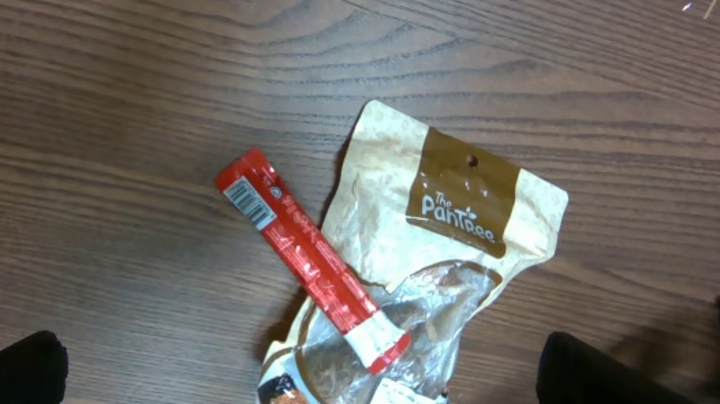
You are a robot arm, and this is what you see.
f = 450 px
**Checking alignment with the packet near (444,219): does the arm go left or right?**
right

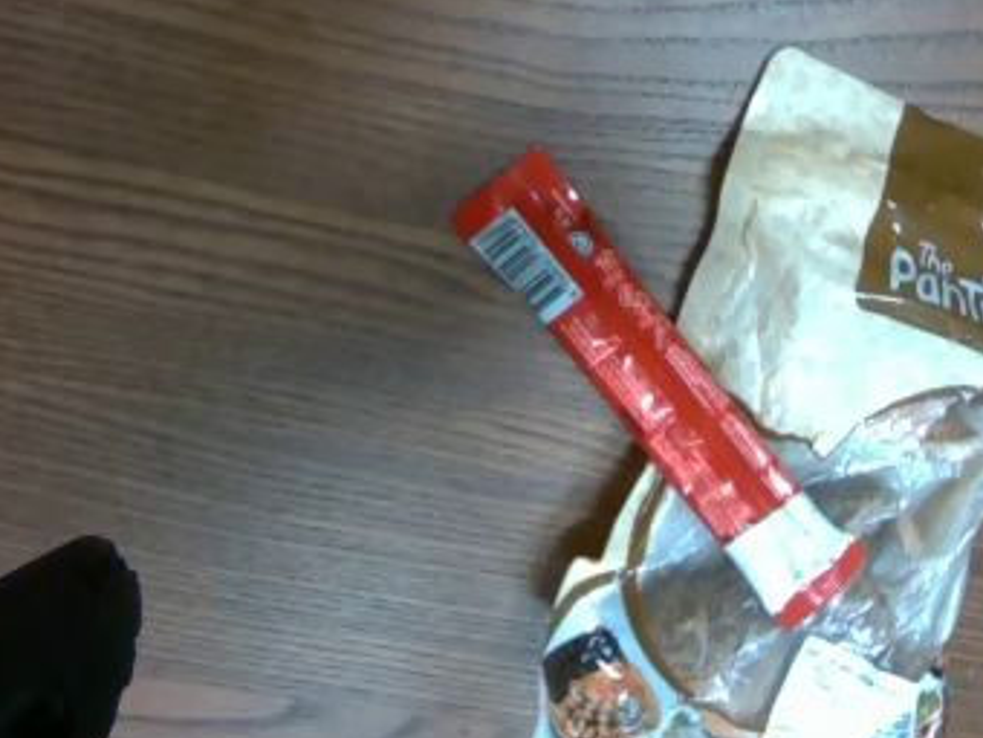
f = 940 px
**Checking alignment with the red stick packet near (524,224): does the arm go left or right?**
left

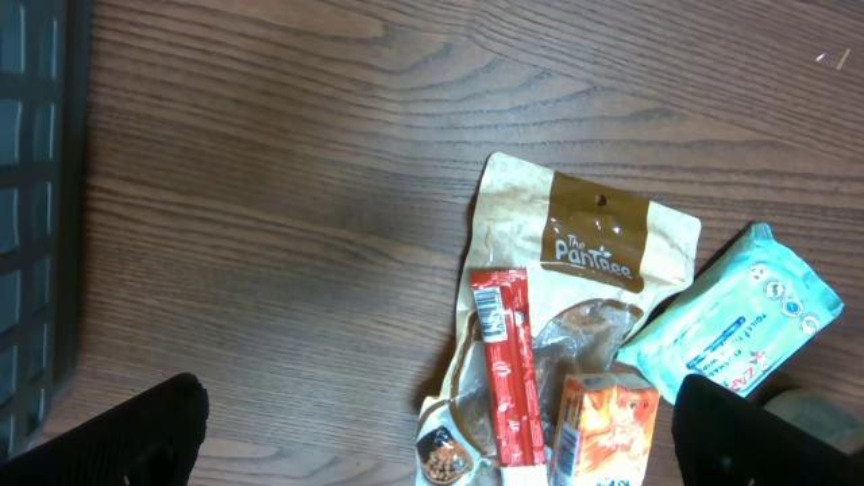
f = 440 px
**Checking alignment with the orange packet: does the arm go left or right?**
right

